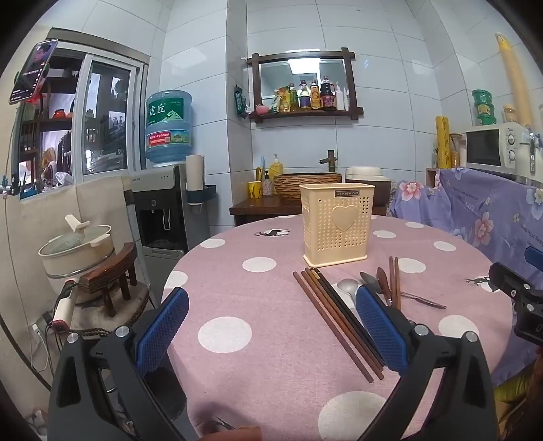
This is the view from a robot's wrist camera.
Between the surface at (231, 404) and the surface at (346, 100), which is nearer the lens?
[a] the surface at (231, 404)
[b] the surface at (346, 100)
Answer:
[a]
The surface at (175, 311) is it farther from camera than the tabletop located at (257, 383)?
[a] No
[b] Yes
Answer:
[a]
Need depth of the surface at (416, 259) from the camera.
[a] 110.6 centimeters
[b] 64.7 centimeters
[c] 22.2 centimeters
[d] 37.9 centimeters
Answer:
[d]
Looking from the camera, how much further away is the surface at (291, 200) than the surface at (355, 290)?
[a] 31.0 centimeters
[b] 48.7 centimeters
[c] 76.4 centimeters
[d] 19.8 centimeters
Answer:
[c]
How far away does the surface at (335, 396) sit from the point where this was shot?
[a] 14.0 centimeters
[b] 28.1 centimeters
Answer:
[a]
Determine the distance from the tabletop located at (257, 383) to the surface at (355, 290).
[a] 21.0 centimeters
[b] 13.8 centimeters
Answer:
[a]
What is the distance between the surface at (175, 311) and the surface at (231, 404), measured point to point?
[a] 25.5 centimeters
[b] 13.1 centimeters
Answer:
[b]
Can you measure the surface at (291, 200) to the surface at (346, 100)?
[a] 143.8 centimeters
[b] 80.9 centimeters
[c] 255.3 centimeters
Answer:
[b]
